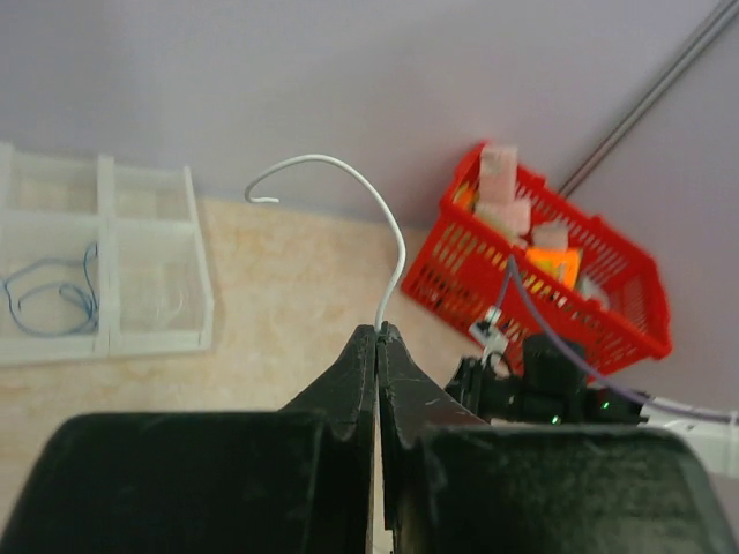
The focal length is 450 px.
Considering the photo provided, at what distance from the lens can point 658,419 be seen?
0.49 metres

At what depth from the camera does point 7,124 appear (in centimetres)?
64.9

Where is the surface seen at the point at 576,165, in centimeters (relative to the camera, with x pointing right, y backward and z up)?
(47.7, -106.2, 26.6)

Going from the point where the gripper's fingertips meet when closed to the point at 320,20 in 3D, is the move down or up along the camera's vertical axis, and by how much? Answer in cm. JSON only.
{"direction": "up", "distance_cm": 39.8}

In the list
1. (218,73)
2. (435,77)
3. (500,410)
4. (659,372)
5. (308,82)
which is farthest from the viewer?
(659,372)

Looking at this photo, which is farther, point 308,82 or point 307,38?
point 308,82

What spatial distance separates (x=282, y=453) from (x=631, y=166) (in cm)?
112.6

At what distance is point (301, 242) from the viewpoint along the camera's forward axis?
86.0 cm

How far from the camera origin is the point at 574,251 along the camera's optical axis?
913mm

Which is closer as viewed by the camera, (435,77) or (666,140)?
(435,77)

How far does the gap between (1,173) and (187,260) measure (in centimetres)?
25.0

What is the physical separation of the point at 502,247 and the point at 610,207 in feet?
1.51

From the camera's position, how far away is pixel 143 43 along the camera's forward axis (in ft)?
2.02

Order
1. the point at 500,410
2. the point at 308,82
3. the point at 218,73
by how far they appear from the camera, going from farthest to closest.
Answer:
the point at 308,82, the point at 218,73, the point at 500,410

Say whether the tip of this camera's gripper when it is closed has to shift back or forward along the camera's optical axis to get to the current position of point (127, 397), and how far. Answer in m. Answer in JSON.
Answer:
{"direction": "forward", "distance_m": 0.400}

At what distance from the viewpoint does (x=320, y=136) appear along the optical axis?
0.81 meters

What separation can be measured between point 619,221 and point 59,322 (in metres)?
1.05

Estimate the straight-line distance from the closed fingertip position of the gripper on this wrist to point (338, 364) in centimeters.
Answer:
4.3

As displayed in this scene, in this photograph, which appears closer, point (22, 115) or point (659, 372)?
point (22, 115)

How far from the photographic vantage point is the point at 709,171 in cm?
84.2

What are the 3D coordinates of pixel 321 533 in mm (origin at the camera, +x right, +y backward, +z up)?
(-5, -43, -24)

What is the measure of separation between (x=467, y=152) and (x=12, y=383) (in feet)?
2.74

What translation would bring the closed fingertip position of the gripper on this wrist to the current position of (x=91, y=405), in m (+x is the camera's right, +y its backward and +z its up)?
(-0.336, -0.377, -0.132)

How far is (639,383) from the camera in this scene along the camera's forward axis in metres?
0.92

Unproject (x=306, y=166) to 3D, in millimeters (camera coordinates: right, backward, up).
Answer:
(-131, -856, 211)

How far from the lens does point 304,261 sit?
83.3 centimetres

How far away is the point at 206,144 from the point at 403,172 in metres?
0.39
